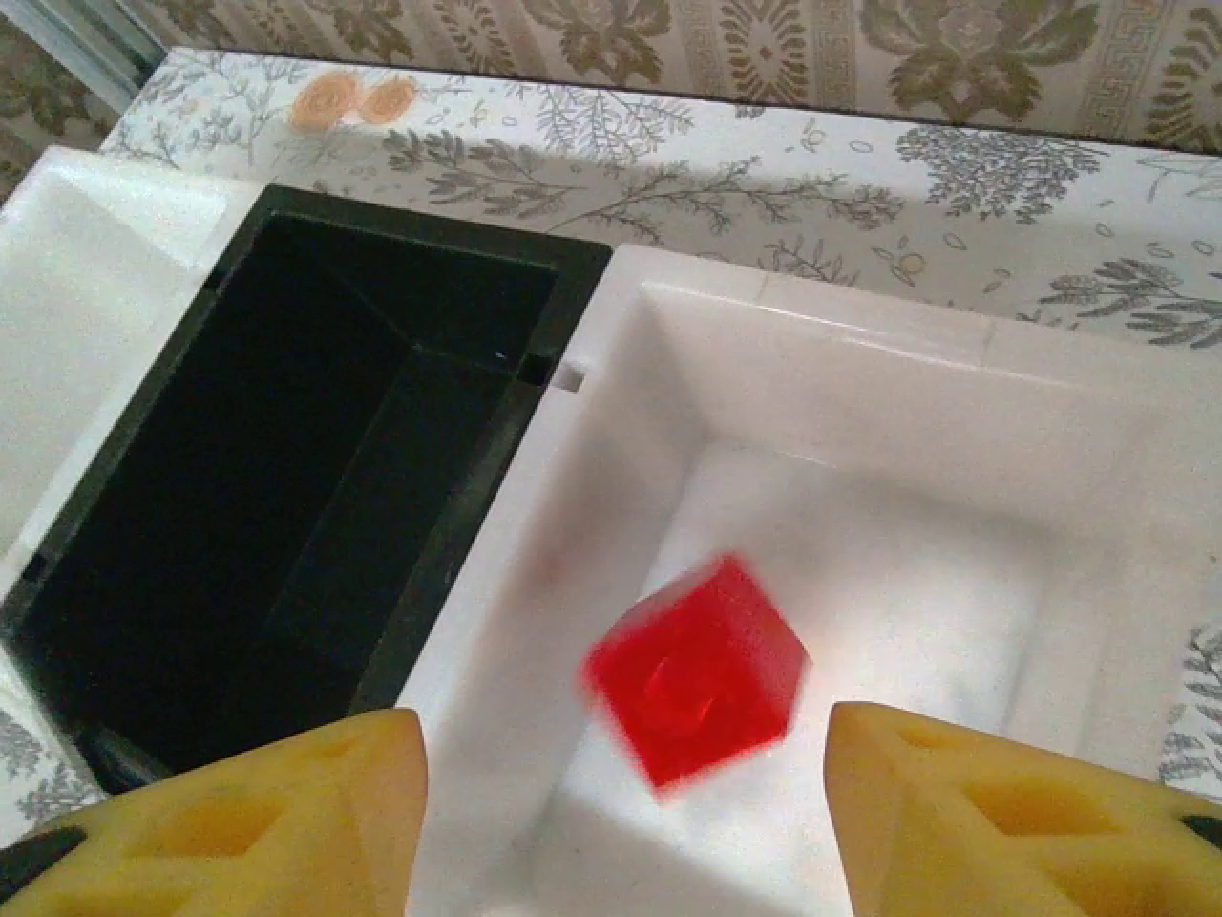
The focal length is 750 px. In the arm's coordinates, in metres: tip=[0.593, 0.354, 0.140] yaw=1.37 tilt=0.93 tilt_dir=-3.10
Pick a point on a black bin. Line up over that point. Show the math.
Black bin: pixel (287, 440)
Spot straight below the gripper: (722, 769)
Gap right in the picture ≈ -0.129 m
Gap up in the picture ≈ 0.098 m
Picture right, in the arm's axes = (cos(yaw), sin(yaw)) = (cos(1.37), sin(1.37)) = (0.199, 0.980)
Picture up, in the arm's axes = (-sin(yaw), cos(yaw)) = (-0.980, 0.199)
Move = gap right × picture right + gap up × picture up = -0.129 × (0.199, 0.980) + 0.098 × (-0.980, 0.199) = (-0.122, -0.107) m
Goal = tip + move = (0.593, 0.354) + (-0.122, -0.107) = (0.471, 0.247) m
Distance to move = √((-0.122)² + (-0.107)²) = 0.162 m
Lined up before the move (within 0.02 m)? 0.162 ≥ 0.02, so no
